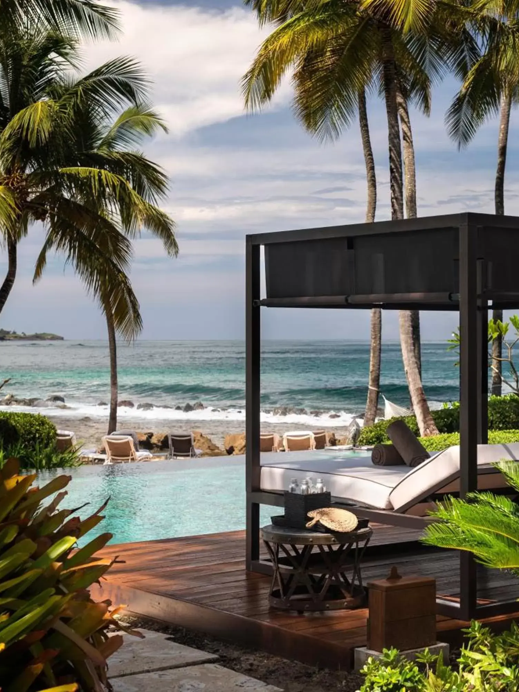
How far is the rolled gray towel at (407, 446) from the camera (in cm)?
654.3
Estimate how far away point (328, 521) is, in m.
4.922
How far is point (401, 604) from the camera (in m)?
4.160
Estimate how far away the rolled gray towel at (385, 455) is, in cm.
656.2
